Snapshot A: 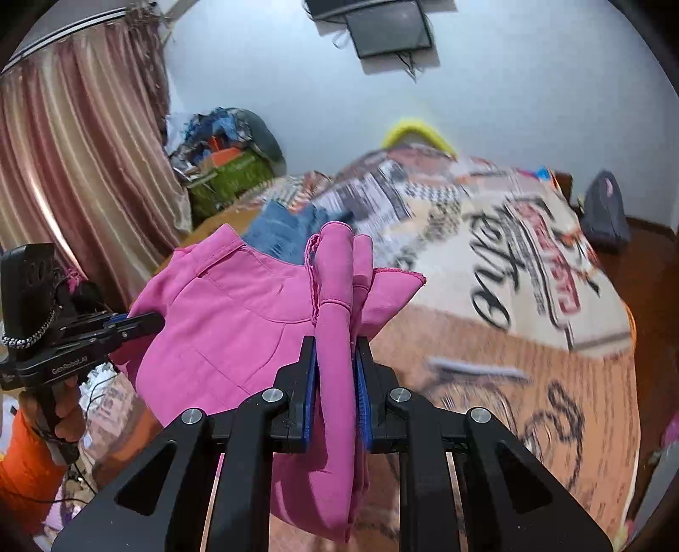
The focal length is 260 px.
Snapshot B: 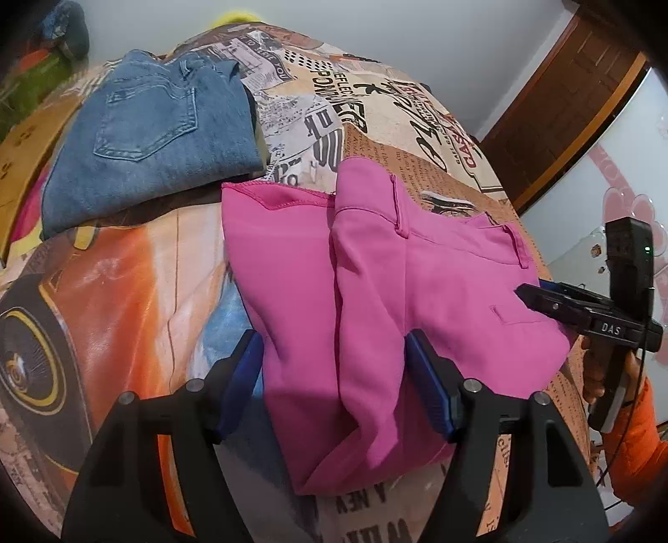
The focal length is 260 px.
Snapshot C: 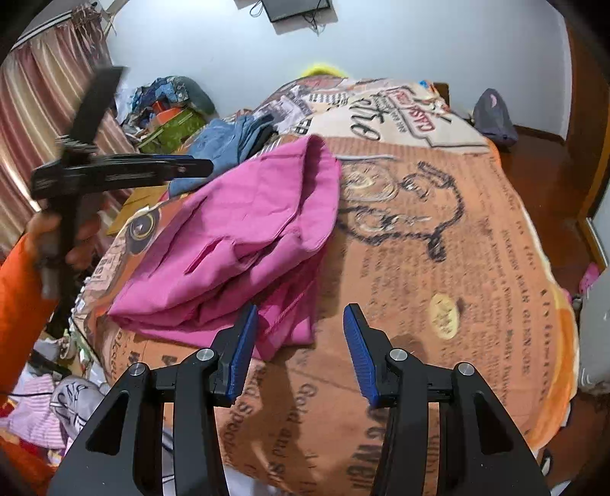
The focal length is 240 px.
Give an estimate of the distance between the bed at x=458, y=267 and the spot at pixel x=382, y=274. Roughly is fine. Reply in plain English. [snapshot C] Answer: The distance is about 9 cm.
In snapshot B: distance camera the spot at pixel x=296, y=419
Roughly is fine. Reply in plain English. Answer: 9 cm.
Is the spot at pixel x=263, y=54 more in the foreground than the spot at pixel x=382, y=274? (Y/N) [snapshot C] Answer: N.
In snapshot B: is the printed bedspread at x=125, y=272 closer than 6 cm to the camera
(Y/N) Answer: N.
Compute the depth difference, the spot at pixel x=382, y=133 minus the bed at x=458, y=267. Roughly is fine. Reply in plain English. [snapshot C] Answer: The gap is 19 cm.
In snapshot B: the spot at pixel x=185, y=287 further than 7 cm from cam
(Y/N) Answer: Y.
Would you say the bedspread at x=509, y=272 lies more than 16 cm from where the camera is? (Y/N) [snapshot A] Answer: Y.
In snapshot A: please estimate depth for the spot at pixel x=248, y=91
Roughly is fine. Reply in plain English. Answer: Approximately 135 cm.
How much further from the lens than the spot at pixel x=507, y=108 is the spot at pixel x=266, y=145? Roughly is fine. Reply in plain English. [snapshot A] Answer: The gap is 63 cm.
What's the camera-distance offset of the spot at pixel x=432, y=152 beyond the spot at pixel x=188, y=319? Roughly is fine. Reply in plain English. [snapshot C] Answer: Just about 19 cm.
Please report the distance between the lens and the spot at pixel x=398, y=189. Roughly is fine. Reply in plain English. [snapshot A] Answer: 56 cm.
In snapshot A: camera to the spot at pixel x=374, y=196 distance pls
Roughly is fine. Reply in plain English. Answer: It's roughly 59 cm from the lens.
